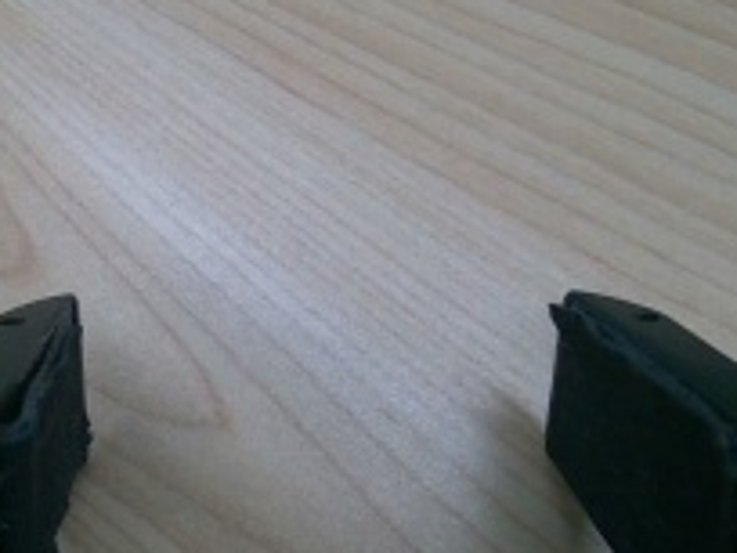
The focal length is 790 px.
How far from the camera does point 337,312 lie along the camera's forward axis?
118 mm

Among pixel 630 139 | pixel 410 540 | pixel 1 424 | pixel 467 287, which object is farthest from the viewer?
pixel 630 139

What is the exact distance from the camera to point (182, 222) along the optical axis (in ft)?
0.403

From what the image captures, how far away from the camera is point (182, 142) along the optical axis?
0.431 ft

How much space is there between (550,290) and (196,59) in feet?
0.244

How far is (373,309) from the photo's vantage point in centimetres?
11.9

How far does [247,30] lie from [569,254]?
0.071 m

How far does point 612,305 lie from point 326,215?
51 millimetres

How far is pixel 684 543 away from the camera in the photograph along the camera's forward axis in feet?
0.237

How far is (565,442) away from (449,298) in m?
0.029

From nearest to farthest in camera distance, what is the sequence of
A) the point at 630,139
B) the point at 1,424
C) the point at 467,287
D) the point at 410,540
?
the point at 1,424 < the point at 410,540 < the point at 467,287 < the point at 630,139

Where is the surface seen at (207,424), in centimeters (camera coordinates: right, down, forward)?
(-2.2, 2.0, 10.6)

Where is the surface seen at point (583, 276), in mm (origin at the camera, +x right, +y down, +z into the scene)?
(32, 0, 127)

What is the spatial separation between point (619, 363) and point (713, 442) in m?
0.013

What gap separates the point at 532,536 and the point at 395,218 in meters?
0.052

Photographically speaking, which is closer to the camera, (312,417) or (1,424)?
(1,424)

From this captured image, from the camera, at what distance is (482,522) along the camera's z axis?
4.11 inches

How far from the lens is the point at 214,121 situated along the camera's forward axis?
0.443 ft

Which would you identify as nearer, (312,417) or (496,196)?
(312,417)

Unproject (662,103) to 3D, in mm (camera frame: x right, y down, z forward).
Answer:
(51, -31, 149)

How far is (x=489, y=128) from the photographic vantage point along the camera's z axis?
0.141 m

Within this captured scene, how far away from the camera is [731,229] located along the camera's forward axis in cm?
13.6
